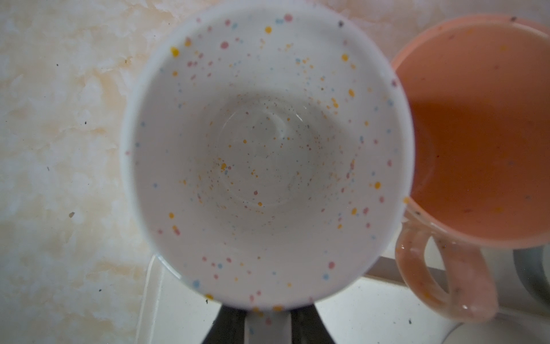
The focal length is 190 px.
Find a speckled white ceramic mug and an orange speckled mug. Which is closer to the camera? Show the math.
Speckled white ceramic mug: pixel (268, 154), depth ≈ 13.8 cm
Orange speckled mug: pixel (472, 69), depth ≈ 9.8 cm
Compare the depths: 9.8 < 13.8
Answer: orange speckled mug
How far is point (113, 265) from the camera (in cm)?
19.0
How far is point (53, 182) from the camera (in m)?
0.20
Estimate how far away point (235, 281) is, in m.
0.07
